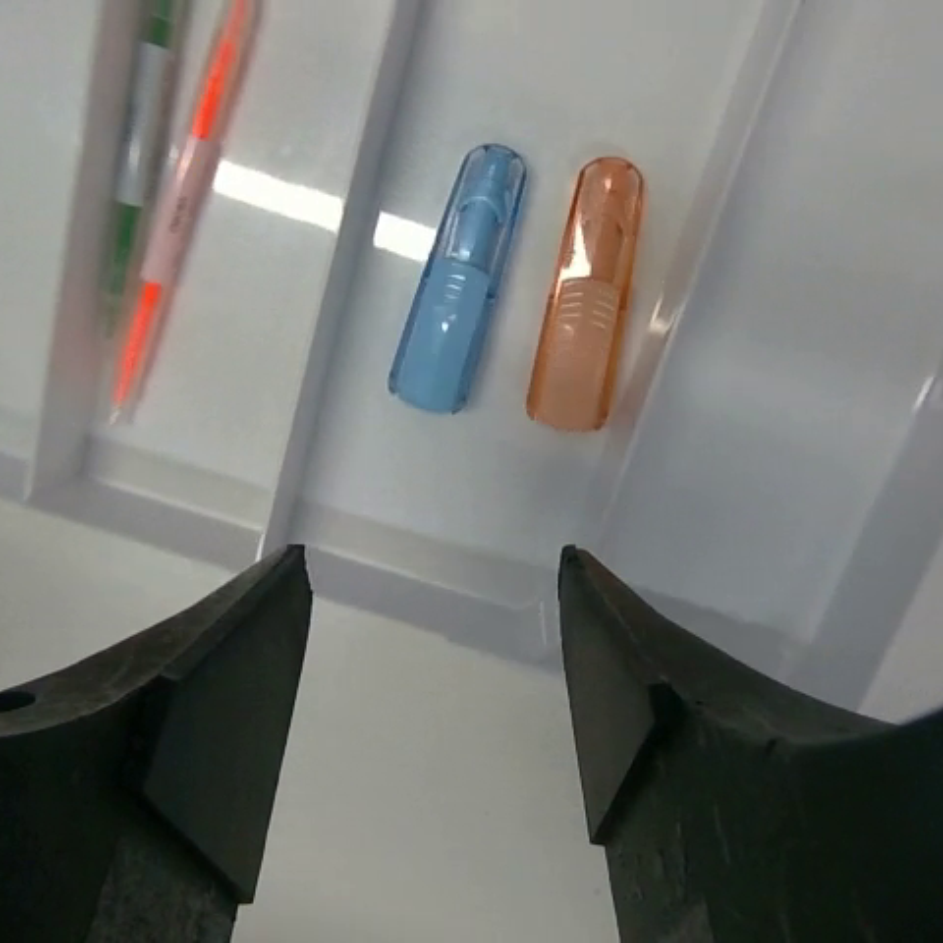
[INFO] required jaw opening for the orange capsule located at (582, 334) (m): 0.023
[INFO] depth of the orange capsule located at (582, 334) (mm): 244
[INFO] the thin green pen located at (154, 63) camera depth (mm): 235
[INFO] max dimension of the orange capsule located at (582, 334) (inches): 3.4
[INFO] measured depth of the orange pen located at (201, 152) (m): 0.243
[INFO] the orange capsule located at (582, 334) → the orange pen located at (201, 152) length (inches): 5.3
